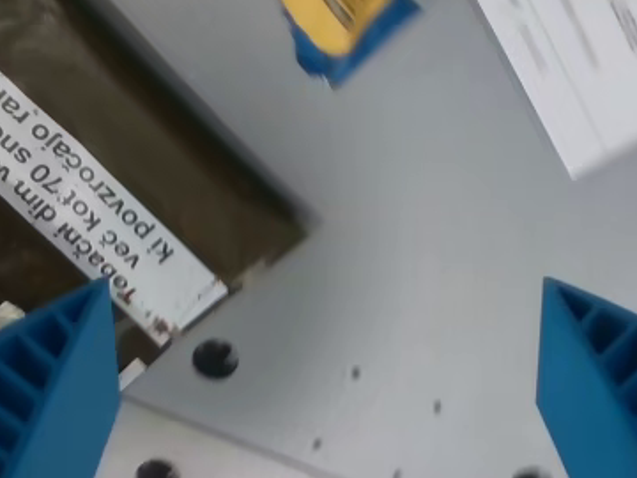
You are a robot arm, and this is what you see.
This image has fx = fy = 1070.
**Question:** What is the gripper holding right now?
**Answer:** Nothing

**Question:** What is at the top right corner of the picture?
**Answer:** A flat white item, like a card or paper

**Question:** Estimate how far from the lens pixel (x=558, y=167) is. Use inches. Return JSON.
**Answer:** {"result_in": 15.1}

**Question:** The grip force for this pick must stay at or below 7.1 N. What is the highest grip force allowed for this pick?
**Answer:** The highest grip force allowed is 7.1 N.

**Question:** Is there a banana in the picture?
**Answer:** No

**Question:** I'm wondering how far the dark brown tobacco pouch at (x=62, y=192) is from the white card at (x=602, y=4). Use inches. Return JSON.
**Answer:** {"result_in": 7.8}

